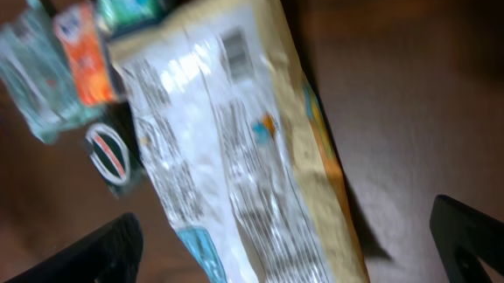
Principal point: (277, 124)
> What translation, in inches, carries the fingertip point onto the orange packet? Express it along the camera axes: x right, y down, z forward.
(-6.0, -4.4, 4.6)
